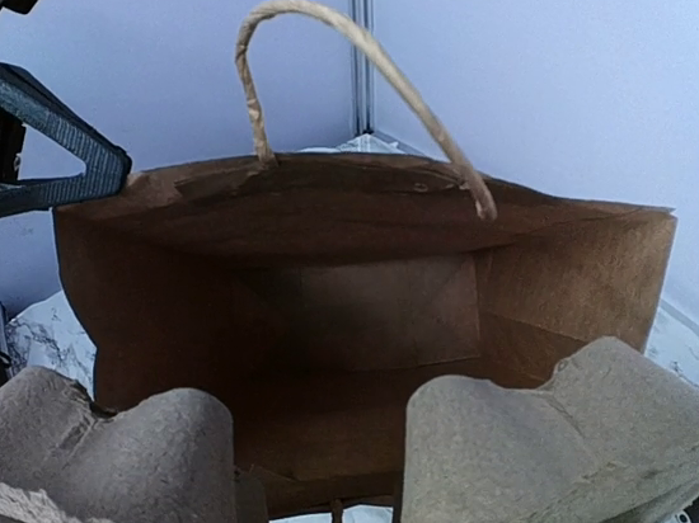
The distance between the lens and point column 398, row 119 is 780 mm.
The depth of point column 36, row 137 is 451 mm.
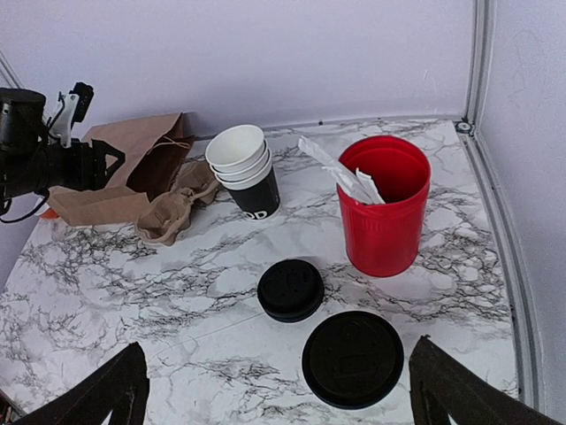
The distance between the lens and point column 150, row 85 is 650 mm.
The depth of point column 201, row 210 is 561 mm.
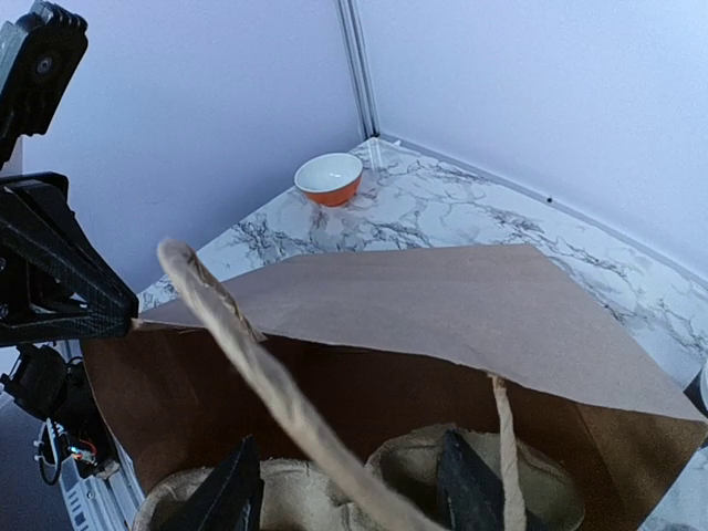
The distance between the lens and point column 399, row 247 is 555 mm.
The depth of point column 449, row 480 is 82 mm.
